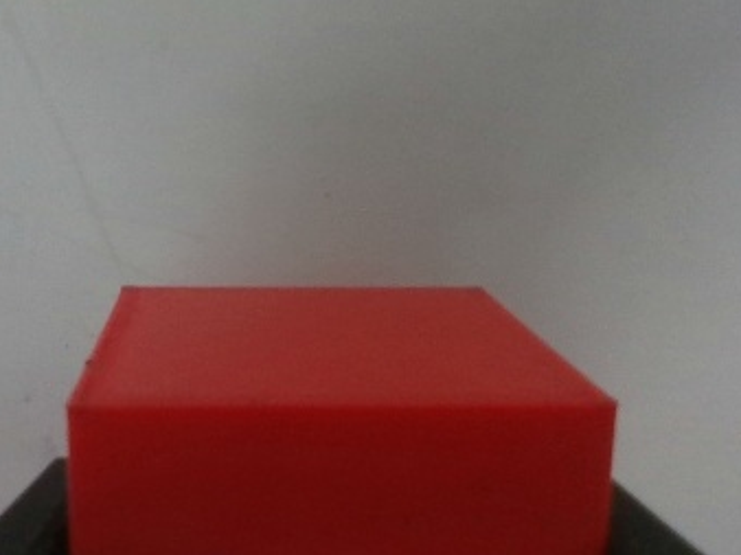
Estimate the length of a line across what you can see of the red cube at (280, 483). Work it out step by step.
Physical size ≈ 5.1 cm
Opposite edges: (69, 483), (610, 483)
Size in pixels = 610 - 69 = 541 px
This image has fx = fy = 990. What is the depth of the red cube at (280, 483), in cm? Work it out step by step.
Distance from the camera = focal length * physical size / size in pixels = 990 * 5.1 / 541 = 9.3 cm
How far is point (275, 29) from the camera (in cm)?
15.6
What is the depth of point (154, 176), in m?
0.157
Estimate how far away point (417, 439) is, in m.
0.089
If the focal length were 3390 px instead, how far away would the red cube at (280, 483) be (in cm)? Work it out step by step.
Distance from the camera = focal length * physical size / size in pixels = 3390 * 5.1 / 541 = 32.0 cm
